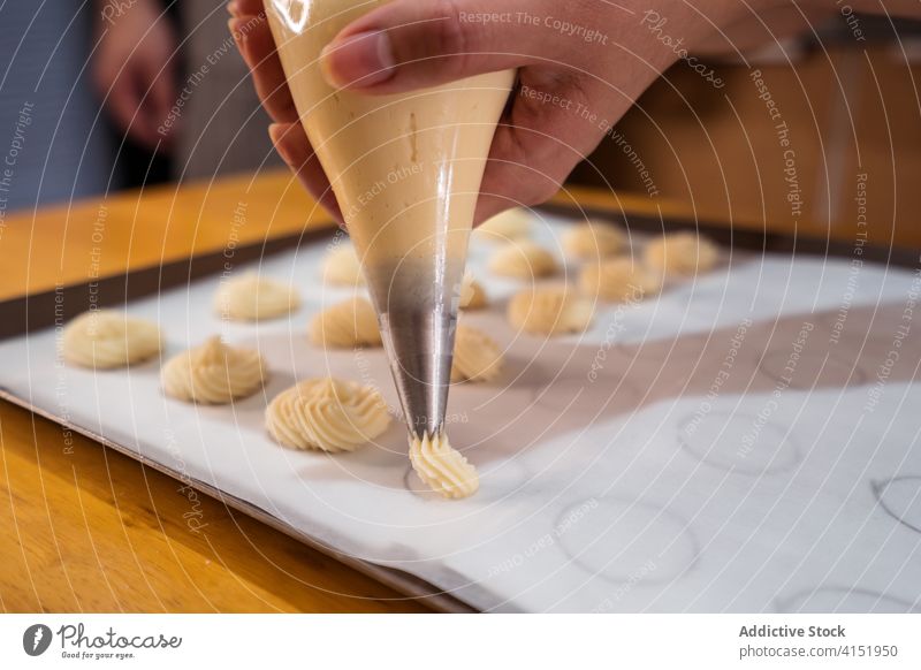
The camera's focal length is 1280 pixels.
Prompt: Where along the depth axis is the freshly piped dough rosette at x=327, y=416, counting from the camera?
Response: 16.3 in

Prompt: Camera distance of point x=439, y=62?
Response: 13.6 in

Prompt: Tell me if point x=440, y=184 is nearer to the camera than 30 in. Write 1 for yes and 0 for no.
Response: 1

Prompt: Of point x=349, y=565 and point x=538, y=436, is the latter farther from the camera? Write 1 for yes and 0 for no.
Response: 1

